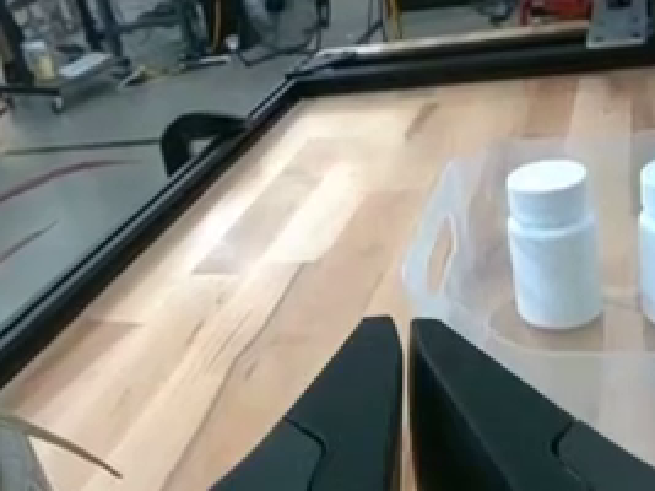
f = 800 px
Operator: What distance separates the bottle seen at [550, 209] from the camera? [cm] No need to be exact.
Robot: 35 centimeters
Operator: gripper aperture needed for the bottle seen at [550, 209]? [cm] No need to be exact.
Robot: 4 centimeters
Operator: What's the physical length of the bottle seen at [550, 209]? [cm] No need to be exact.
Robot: 7 centimeters
